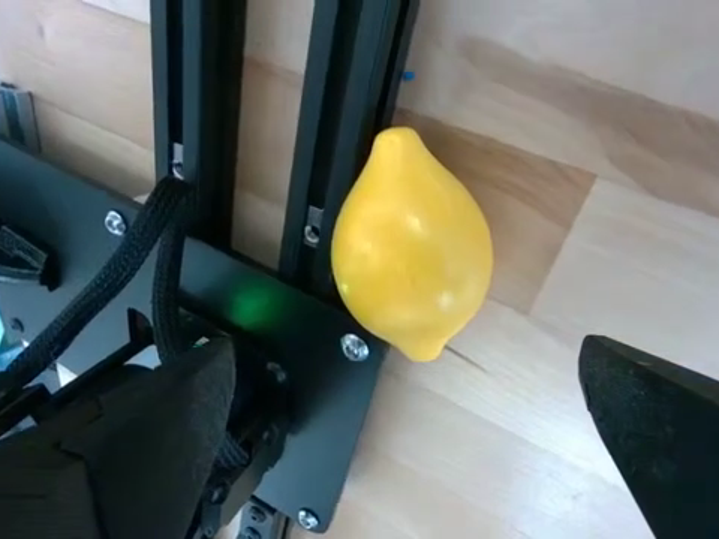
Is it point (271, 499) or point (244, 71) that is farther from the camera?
point (271, 499)

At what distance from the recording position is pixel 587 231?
13.7 centimetres

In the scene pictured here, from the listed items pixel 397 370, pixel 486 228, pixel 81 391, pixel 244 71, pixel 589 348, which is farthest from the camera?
pixel 397 370

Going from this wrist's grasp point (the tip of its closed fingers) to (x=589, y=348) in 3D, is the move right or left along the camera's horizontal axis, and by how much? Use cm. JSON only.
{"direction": "right", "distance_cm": 4.0}

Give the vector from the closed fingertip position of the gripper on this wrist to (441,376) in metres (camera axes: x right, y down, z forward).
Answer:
(0.023, 0.020, 0.073)

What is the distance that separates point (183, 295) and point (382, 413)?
95 millimetres

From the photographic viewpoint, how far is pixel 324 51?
0.128 meters

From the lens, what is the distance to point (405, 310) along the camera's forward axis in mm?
131

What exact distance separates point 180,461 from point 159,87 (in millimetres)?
122

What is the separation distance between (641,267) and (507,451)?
0.291ft

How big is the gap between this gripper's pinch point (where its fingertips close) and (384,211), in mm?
38

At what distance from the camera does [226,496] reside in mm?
150

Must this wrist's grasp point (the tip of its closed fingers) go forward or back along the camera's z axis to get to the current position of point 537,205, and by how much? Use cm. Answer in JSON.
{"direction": "forward", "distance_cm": 3.1}

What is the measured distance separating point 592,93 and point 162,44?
0.127 meters

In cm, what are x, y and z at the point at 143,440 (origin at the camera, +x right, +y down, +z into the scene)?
(-3.4, 2.7, 7.6)

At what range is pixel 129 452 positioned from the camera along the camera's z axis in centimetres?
7.2

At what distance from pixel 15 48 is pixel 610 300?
0.251 meters

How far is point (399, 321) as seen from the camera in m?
0.132

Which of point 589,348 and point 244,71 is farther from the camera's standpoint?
point 244,71

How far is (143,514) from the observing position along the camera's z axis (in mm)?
77

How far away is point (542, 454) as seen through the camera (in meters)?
0.178

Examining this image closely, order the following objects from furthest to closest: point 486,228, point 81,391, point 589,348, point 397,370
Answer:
point 397,370 → point 486,228 → point 589,348 → point 81,391

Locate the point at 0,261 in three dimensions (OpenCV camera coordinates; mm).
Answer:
(-162, -4, 214)

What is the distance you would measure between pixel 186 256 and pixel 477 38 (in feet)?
0.398

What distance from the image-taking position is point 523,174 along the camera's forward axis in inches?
5.45

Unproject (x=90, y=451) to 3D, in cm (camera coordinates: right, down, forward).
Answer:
(-3.6, 2.4, 6.3)

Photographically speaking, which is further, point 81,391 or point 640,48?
point 640,48
